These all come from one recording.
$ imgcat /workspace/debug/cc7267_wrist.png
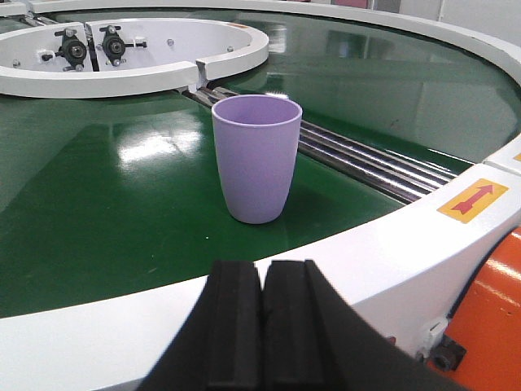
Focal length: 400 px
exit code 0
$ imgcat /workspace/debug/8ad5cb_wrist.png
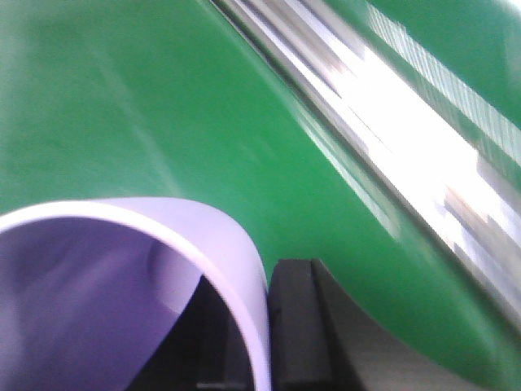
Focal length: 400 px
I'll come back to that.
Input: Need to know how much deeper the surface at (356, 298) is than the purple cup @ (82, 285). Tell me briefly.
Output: Something like 0.171 metres.
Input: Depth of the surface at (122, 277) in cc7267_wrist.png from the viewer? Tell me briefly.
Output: About 0.314 metres.
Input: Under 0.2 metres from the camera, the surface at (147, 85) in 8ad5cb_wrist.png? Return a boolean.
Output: False
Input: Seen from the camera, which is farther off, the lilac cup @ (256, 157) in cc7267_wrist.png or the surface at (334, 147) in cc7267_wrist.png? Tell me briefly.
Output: I think the surface at (334, 147) in cc7267_wrist.png.
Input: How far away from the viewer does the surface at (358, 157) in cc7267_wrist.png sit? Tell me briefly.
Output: Its depth is about 0.504 metres.
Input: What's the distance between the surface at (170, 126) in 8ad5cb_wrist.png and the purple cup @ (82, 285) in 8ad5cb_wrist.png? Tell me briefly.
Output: 0.240 metres
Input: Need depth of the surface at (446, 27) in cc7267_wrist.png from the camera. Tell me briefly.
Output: It's 1.103 metres away.
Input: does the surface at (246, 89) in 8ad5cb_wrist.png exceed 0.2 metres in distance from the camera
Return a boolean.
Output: True
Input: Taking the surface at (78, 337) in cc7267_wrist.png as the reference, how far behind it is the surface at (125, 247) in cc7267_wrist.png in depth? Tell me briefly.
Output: Around 0.130 metres, I think.
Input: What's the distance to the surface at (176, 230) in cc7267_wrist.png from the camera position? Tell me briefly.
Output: Its depth is about 0.366 metres.
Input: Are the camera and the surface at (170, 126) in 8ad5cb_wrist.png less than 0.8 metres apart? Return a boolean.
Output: True
